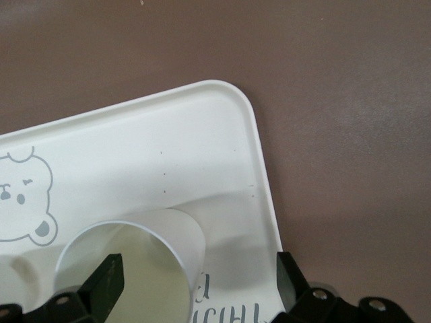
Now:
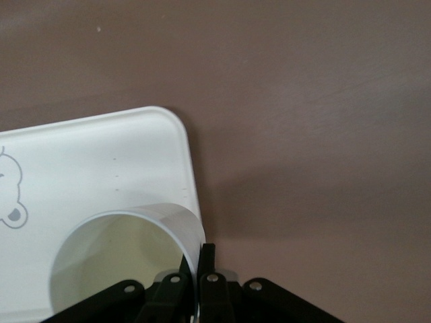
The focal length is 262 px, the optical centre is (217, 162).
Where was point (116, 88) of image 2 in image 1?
[164, 66]
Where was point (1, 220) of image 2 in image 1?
[28, 236]
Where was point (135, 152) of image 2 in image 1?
[188, 140]
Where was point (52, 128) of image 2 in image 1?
[89, 119]
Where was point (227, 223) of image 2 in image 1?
[311, 226]
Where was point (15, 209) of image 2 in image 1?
[44, 222]
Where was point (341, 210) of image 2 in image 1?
out of view
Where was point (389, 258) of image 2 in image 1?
out of view
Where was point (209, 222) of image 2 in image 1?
[287, 226]
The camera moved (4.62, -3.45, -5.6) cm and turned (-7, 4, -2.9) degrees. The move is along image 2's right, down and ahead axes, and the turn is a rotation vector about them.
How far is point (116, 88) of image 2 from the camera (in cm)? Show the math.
Match in image 1: (164, 66)
Lens distortion: small
Corrected for the turn = (164, 66) rotated by (7, -4, 2.9) degrees = (147, 22)
Parallax in y = 22 - 88 = -66 px
Pixels from centre = 22 - 162 = -140 px
Depth = (focal length * move down - pixels from centre * move ahead) / parallax = (262 * (-3.45) - (-140) * (-5.6)) / (-66) = (-903.9 - 784) / (-66) = -1687.9 / (-66) = 25.6 cm
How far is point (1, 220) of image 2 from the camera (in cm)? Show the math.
Match in image 1: (28, 236)
Lens distortion: small
Corrected for the turn = (28, 236) rotated by (7, -4, 2.9) degrees = (1, 195)
Parallax in y = 195 - 220 = -25 px
Pixels from centre = 195 - 162 = 33 px
Depth = (focal length * move down - pixels from centre * move ahead) / parallax = (262 * (-3.45) - 33 * (-5.6)) / (-25) = (-903.9 - (-184.8)) / (-25) = -719.1 / (-25) = 28.8 cm
